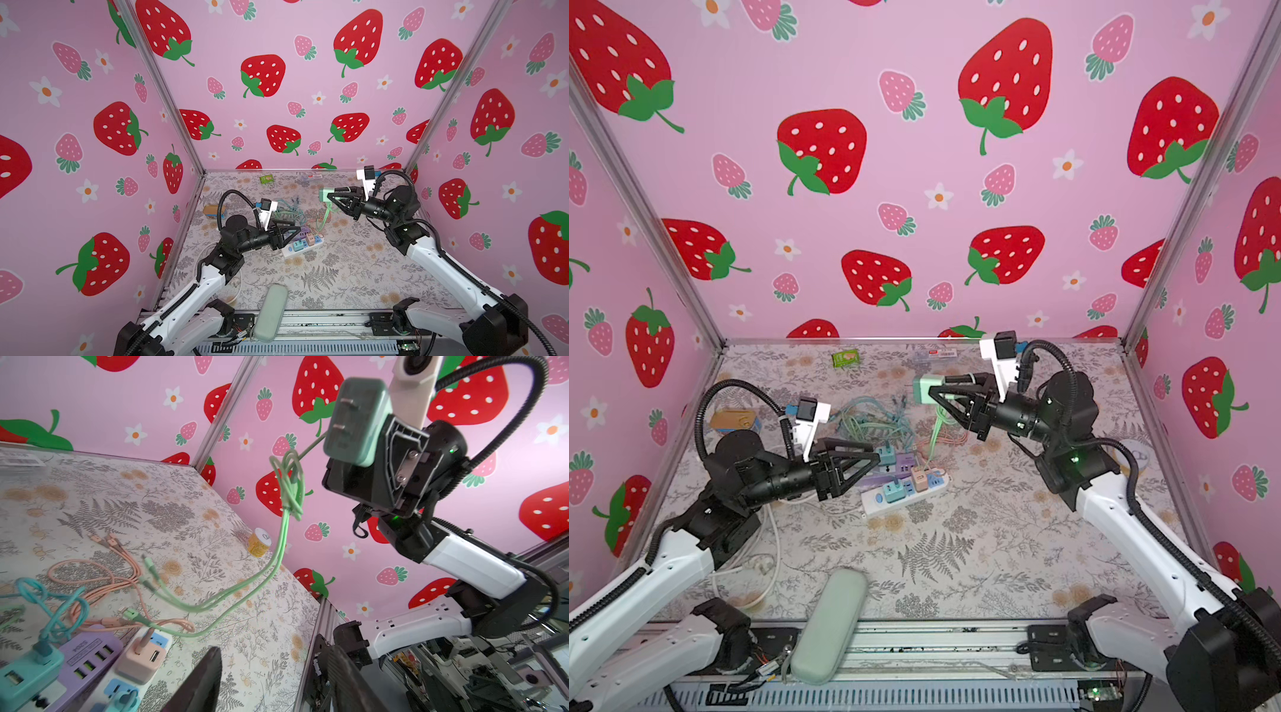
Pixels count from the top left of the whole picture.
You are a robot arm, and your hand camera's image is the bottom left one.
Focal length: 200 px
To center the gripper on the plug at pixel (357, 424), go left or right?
I'm going with right.
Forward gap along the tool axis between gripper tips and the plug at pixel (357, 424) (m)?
0.075 m or so.
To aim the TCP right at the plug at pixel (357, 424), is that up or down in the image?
Up, toward the plug at pixel (357, 424).
